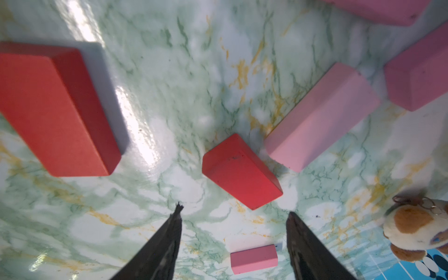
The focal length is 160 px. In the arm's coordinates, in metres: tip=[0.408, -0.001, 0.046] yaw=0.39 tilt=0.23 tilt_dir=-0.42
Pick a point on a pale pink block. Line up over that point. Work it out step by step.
Pale pink block: at (319, 116)
Spot straight below the gripper: (227, 191)
Error right in the picture ≈ 0.050 m
Error up in the picture ≈ 0.054 m
Picture right, in the arm's axes = (cos(yaw), sin(yaw)) = (cos(0.39), sin(0.39)) = (0.925, 0.380)
Picture up, in the arm's axes = (-sin(yaw), cos(yaw)) = (-0.380, 0.925)
Move = error right · picture right + error up · picture up = 0.050 · (0.925, 0.380) + 0.054 · (-0.380, 0.925) = (0.026, 0.069) m
Target = tip + move = (0.408, -0.001) + (0.026, 0.069) = (0.434, 0.068) m
Length of the move = √(0.026² + 0.069²) = 0.074 m
Lined up already (within 0.02 m)? 0.074 ≥ 0.02, so no
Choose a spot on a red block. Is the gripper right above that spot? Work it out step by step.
Red block: at (239, 172)
Spot straight below the gripper: (227, 191)
Error right in the picture ≈ 0.008 m
Error up in the picture ≈ 0.017 m
Picture right, in the arm's axes = (cos(yaw), sin(yaw)) = (cos(0.39), sin(0.39)) = (0.925, 0.380)
Picture up, in the arm's axes = (-sin(yaw), cos(yaw)) = (-0.380, 0.925)
Move = error right · picture right + error up · picture up = 0.008 · (0.925, 0.380) + 0.017 · (-0.380, 0.925) = (0.001, 0.019) m
Target = tip + move = (0.408, -0.001) + (0.001, 0.019) = (0.409, 0.018) m
Length of the move = √(0.001² + 0.019²) = 0.019 m
Lined up (within 0.02 m)? 0.019 < 0.02, so yes
